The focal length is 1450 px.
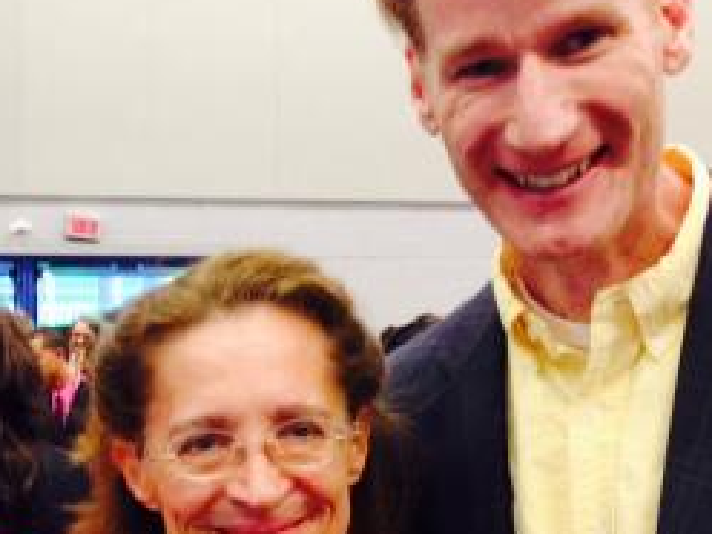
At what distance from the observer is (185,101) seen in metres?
11.1

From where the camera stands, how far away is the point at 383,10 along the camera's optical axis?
5.82 feet

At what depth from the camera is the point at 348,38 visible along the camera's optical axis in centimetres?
1143

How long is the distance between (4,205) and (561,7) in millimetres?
9640

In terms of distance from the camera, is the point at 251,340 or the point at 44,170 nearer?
the point at 251,340

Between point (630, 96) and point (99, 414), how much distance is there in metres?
0.80

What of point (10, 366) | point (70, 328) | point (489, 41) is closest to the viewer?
point (489, 41)

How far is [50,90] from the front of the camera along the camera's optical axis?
10859 millimetres

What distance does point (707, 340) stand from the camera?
5.50 ft

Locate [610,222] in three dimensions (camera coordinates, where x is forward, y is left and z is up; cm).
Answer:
(164, -28, 5)

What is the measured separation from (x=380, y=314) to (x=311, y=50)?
214 cm

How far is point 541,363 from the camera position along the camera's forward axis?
6.02 ft

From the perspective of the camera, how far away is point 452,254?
38.5 ft

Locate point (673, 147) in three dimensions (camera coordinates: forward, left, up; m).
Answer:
(1.87, -0.39, 0.15)

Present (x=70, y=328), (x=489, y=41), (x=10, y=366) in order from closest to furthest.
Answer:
(x=489, y=41) < (x=10, y=366) < (x=70, y=328)

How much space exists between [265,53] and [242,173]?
0.95 m

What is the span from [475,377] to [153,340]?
423 mm

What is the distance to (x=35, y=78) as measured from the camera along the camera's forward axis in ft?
35.5

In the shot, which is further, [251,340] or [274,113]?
[274,113]

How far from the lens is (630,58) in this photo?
5.39 feet

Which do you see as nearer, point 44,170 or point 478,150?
point 478,150

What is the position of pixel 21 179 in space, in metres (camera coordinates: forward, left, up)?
(10.76, 2.51, 0.66)

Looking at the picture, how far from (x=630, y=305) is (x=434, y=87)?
0.34m
